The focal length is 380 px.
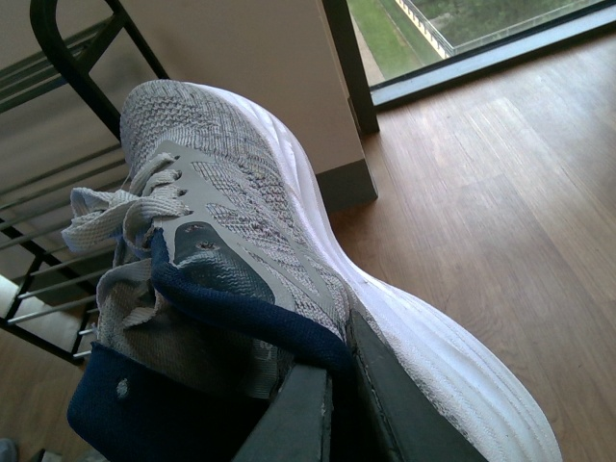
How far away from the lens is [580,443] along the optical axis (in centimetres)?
48.8

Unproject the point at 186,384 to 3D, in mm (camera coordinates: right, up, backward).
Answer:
(-33, -40, -103)

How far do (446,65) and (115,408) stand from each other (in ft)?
3.647

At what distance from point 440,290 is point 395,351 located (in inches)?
23.66

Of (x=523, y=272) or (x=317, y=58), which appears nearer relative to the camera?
(x=317, y=58)

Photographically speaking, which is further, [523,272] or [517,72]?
[517,72]

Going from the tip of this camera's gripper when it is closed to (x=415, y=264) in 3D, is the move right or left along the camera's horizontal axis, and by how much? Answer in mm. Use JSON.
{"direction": "right", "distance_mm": 190}

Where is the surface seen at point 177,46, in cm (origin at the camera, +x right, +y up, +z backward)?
(-15.2, 22.0, -44.3)

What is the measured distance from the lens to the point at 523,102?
89.6 cm

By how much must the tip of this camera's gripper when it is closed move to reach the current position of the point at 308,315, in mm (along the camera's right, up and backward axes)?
(-8, 5, 17)

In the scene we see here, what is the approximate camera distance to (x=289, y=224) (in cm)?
12.3

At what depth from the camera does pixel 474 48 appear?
1003 mm

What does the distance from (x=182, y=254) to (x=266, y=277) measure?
20 millimetres

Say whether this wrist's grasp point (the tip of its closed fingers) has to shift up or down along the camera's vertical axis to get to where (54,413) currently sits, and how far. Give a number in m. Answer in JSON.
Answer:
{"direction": "down", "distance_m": 0.364}

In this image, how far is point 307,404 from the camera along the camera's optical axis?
0.214 ft

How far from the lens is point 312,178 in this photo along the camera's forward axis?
180 millimetres

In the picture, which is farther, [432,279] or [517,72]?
[517,72]

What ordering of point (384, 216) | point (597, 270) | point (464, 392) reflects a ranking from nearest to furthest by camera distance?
point (464, 392)
point (597, 270)
point (384, 216)

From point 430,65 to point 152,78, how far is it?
0.794 m

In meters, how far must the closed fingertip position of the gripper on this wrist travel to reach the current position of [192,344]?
0.039

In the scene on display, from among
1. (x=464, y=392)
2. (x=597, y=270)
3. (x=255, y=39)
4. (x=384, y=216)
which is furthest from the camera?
(x=384, y=216)

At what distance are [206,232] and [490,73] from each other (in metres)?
1.140

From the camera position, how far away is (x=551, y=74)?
0.933m

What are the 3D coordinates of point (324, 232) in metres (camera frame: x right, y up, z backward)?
(0.007, 0.001, -0.152)

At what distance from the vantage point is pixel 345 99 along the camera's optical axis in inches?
20.92

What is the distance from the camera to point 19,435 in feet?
2.683
